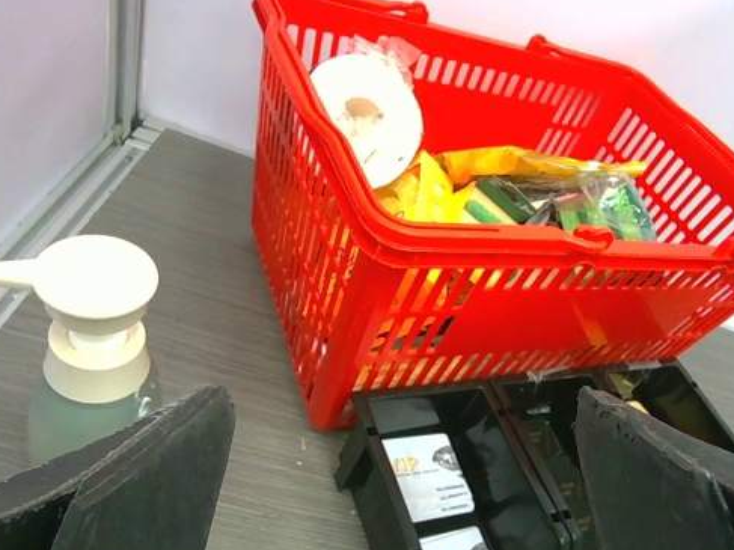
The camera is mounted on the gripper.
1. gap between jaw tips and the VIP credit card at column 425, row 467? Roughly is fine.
My estimate: 13 in.
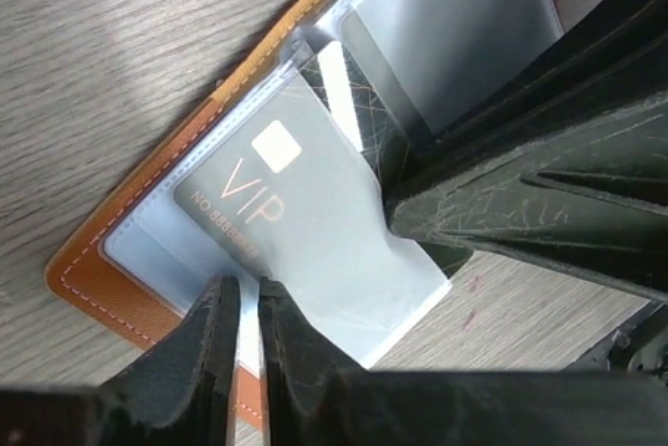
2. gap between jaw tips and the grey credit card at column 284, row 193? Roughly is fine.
My estimate: 1 in.
